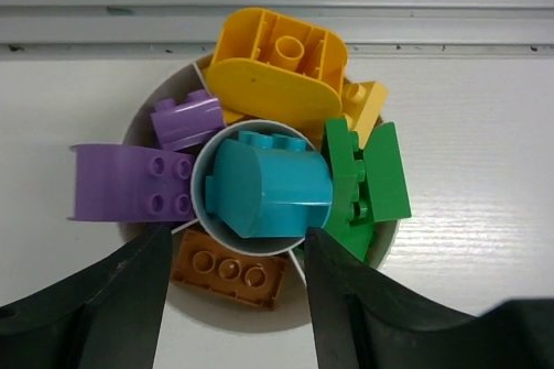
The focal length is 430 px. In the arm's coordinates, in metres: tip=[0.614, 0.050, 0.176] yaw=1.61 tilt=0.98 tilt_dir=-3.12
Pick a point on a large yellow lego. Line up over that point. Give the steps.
Large yellow lego: pixel (278, 65)
Where the gripper would land: (237, 232)
Error right in the image ~ 0.017 m
Error up in the image ~ 0.071 m
Image right, in the arm's axes = (cos(yaw), sin(yaw)) = (cos(1.61), sin(1.61)) = (-0.039, 0.999)
Image up, in the arm's axes = (-sin(yaw), cos(yaw)) = (-0.999, -0.039)
Move = error right * image right + error up * image up = 0.017 * (-0.039, 0.999) + 0.071 * (-0.999, -0.039) = (-0.072, 0.014) m
Goal = tip + move = (0.614, 0.050) + (-0.072, 0.014) = (0.542, 0.064) m
Length of the move = sqrt((-0.072)**2 + 0.014**2) = 0.073 m
Lined up before moving (within 0.02 m)? 0.073 >= 0.02, so no
